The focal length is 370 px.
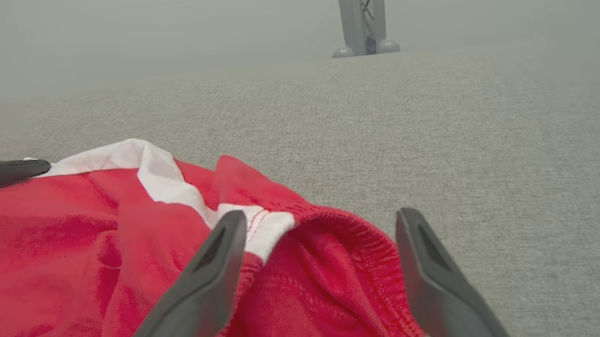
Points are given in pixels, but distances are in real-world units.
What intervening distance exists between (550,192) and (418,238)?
14.0 cm

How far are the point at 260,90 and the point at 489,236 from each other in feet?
0.75

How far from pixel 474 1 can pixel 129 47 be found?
1.987 ft

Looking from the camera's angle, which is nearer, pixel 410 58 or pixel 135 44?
pixel 410 58

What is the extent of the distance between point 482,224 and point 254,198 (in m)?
0.12

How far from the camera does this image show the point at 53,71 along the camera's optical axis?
0.78m

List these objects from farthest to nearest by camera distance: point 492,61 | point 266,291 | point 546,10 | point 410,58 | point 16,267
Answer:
point 546,10
point 410,58
point 492,61
point 16,267
point 266,291

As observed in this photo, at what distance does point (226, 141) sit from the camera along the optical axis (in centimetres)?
27.7

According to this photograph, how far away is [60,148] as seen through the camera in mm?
328

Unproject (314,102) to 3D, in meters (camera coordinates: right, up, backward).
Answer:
(0.011, 0.053, -0.300)

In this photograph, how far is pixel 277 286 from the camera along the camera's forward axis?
4.80 inches

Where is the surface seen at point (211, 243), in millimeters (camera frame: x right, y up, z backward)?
(-22, -18, -91)

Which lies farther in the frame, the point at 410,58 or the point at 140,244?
the point at 410,58

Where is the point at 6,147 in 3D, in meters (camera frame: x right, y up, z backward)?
(-0.278, 0.020, -0.357)

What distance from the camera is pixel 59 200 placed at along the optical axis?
0.761 feet

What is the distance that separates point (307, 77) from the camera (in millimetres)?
342

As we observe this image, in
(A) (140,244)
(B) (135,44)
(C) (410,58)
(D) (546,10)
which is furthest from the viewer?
(B) (135,44)

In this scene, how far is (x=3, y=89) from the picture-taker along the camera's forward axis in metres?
0.83

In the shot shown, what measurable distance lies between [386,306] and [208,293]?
8.3 centimetres

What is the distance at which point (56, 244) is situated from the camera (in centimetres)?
21.4

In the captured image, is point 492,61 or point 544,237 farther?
point 492,61

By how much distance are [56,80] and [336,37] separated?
58.7 cm

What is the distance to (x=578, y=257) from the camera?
0.523 feet
